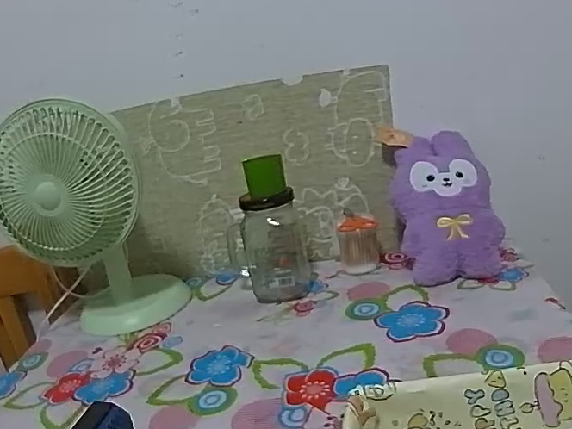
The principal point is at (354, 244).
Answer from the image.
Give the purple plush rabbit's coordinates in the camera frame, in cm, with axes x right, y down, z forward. (12.3, -6.0, 67.2)
